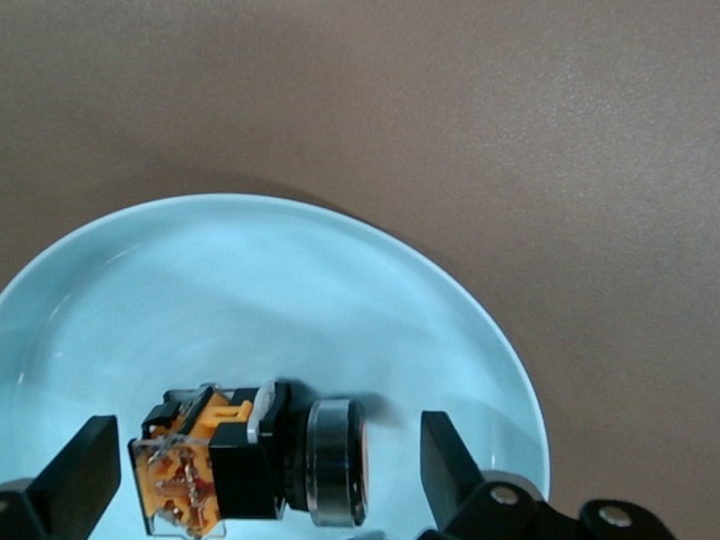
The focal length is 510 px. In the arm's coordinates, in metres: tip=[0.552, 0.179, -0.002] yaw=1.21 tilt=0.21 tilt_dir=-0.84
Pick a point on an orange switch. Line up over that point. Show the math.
Orange switch: at (254, 456)
Spot straight below the gripper: (273, 422)
Offset right in the picture ≈ -0.002 m
Offset up in the picture ≈ 0.005 m, after correcting for the viewing angle (in raw pixels, the point is below the landing spot)
Picture right, in the arm's axes = (cos(yaw), sin(yaw)) = (cos(1.21), sin(1.21)) = (0.353, 0.936)
Picture up, in the arm's axes = (-sin(yaw), cos(yaw)) = (-0.936, 0.353)
Move = offset right × picture right + offset up × picture up = -0.002 × (0.353, 0.936) + 0.005 × (-0.936, 0.353) = (-0.005, 0.000) m
New position = tip + move = (0.552, 0.179) + (-0.005, 0.000) = (0.547, 0.179) m
Length of the move = √((-0.005)² + 0.000²) = 0.005 m
Lined up to begin with (within 0.02 m)? 0.005 < 0.02, so yes
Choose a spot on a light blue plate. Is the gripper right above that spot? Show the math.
Light blue plate: at (275, 290)
Spot straight below the gripper: (273, 422)
Offset right in the picture ≈ 0.002 m
Offset up in the picture ≈ 0.043 m
Picture right, in the arm's axes = (cos(yaw), sin(yaw)) = (cos(1.21), sin(1.21)) = (0.353, 0.936)
Picture up, in the arm's axes = (-sin(yaw), cos(yaw)) = (-0.936, 0.353)
Move = offset right × picture right + offset up × picture up = 0.002 × (0.353, 0.936) + 0.043 × (-0.936, 0.353) = (-0.040, 0.017) m
New position = tip + move = (0.552, 0.179) + (-0.040, 0.017) = (0.512, 0.196) m
Length of the move = √((-0.040)² + 0.017²) = 0.043 m
Lined up (within 0.02 m)? 0.043 ≥ 0.02, so no
